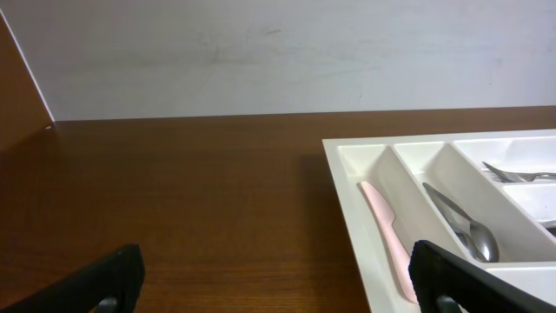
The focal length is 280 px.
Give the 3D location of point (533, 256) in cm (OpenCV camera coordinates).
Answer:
(23.7, 9.1, 25.9)

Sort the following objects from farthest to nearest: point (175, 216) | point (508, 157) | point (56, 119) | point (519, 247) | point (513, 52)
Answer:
point (56, 119), point (513, 52), point (508, 157), point (175, 216), point (519, 247)

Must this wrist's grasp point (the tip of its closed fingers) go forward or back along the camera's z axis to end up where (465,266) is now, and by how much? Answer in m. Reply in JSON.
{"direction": "back", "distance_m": 0.023}

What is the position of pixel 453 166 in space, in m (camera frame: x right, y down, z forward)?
(0.235, 0.012, 0.376)

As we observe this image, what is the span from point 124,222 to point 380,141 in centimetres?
35.9

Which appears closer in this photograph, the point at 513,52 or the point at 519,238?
the point at 519,238

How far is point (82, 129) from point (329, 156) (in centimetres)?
53.7

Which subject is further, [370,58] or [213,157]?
[370,58]

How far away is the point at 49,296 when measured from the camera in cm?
6.1

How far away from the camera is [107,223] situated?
0.353m

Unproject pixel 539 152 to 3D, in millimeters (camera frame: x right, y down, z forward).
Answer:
(375, -7, 402)

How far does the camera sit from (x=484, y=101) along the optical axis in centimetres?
60.2

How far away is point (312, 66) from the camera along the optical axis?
57.6 centimetres

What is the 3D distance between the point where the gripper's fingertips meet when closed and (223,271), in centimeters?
21.7

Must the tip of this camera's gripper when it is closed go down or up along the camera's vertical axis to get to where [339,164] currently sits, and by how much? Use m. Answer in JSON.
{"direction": "up", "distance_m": 0.024}

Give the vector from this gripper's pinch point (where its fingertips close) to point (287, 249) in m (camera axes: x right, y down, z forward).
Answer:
(0.010, 0.067, 0.213)

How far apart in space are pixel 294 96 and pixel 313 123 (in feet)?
0.248

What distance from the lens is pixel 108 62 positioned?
57.6 centimetres

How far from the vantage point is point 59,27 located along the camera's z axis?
544 mm

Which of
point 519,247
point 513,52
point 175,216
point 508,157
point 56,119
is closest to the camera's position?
point 519,247

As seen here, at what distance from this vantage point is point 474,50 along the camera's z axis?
21.60 inches

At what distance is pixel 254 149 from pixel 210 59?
221mm

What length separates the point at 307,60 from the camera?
1.870 feet

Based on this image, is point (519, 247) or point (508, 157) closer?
point (519, 247)

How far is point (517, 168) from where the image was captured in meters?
0.409

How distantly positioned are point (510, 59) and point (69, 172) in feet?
2.749

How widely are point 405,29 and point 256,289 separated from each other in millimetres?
524
